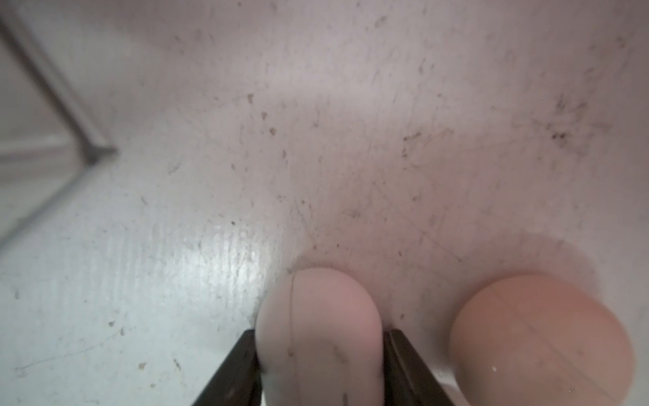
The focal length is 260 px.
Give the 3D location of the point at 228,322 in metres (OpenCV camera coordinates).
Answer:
(-0.037, 0.042, 0.099)

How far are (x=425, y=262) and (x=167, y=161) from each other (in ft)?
0.302

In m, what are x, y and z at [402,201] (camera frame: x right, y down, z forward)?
(0.025, -0.001, 0.084)

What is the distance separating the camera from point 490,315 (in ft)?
0.251

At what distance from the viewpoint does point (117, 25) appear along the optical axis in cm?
7.6

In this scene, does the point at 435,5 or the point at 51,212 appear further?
the point at 51,212

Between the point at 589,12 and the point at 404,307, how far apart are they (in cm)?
9.7

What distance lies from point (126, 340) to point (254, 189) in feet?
0.262

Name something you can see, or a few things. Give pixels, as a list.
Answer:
- pink case [318, 299]

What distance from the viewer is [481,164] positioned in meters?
0.080

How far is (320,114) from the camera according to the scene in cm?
7.9

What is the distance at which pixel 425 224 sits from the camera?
86 mm

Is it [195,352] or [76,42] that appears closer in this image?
[76,42]

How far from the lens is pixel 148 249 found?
0.307 ft

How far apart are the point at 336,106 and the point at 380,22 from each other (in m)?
0.024

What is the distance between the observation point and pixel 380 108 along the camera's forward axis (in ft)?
0.255

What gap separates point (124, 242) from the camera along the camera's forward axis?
0.093 metres
